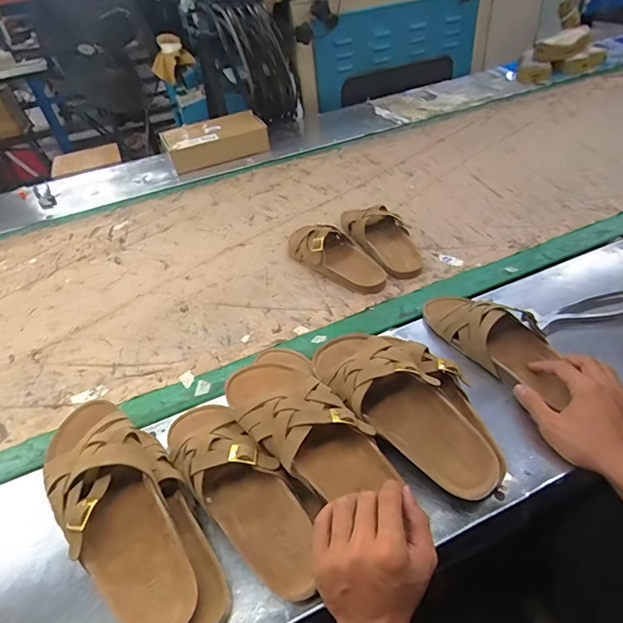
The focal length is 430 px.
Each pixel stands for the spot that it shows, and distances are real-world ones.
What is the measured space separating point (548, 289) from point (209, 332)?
1.892 feet

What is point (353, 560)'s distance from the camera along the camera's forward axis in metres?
0.374

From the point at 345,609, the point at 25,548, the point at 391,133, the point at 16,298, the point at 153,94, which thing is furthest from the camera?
the point at 153,94

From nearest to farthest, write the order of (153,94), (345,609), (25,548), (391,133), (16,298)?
(345,609) → (25,548) → (16,298) → (391,133) → (153,94)

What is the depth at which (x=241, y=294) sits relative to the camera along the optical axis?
80.8 cm

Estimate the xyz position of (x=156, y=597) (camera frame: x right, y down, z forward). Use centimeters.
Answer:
(-14.6, 27.0, 40.5)

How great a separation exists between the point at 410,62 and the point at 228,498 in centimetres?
172.2

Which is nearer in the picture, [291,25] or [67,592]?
[67,592]

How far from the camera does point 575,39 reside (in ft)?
5.513

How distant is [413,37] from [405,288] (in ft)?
4.305

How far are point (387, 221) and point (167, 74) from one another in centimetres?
133.7

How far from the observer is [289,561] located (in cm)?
43.6

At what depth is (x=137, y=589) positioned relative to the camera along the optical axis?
16.03 inches

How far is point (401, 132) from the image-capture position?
4.433ft

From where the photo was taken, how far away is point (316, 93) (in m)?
1.607

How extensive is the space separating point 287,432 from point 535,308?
0.476 m

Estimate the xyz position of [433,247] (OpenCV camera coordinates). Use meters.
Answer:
(0.242, -0.128, 0.854)

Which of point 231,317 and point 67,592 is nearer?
point 67,592

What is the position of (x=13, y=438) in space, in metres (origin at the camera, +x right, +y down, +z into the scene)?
(-0.426, 0.181, 0.613)

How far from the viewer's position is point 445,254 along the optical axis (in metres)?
0.831

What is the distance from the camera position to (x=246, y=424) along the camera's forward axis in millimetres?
490

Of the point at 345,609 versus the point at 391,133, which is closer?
the point at 345,609

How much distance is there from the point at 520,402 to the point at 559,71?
162.7cm
